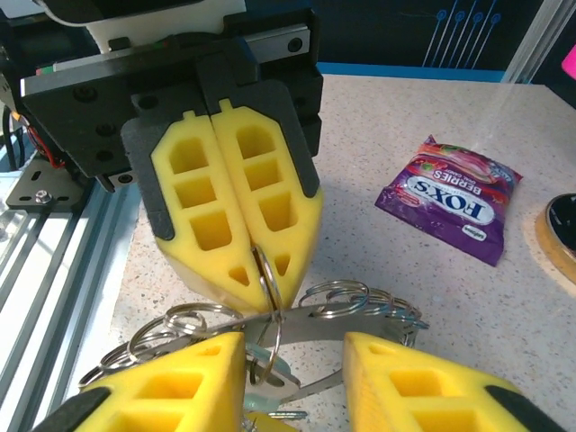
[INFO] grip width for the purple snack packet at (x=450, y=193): 12.0 centimeters
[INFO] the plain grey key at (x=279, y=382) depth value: 10.6 centimeters
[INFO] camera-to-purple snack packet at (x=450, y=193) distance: 38.7 centimeters
